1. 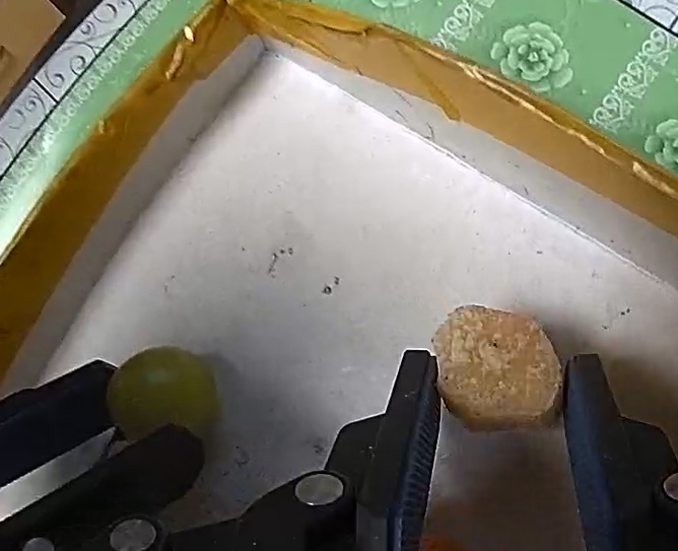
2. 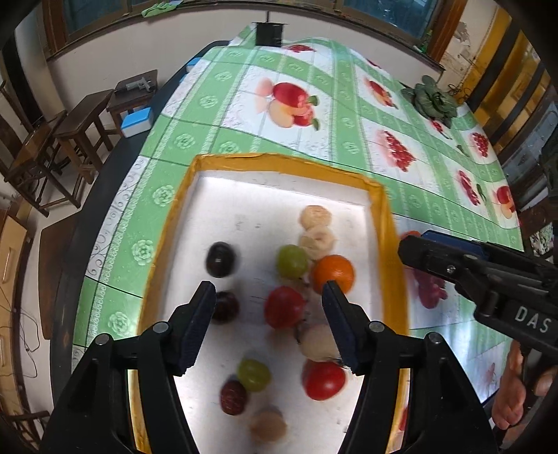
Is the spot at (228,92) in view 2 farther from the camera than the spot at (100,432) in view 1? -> yes
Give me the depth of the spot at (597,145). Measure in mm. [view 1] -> 96 mm
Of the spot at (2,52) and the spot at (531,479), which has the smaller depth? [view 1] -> the spot at (531,479)
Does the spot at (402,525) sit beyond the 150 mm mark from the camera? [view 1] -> no
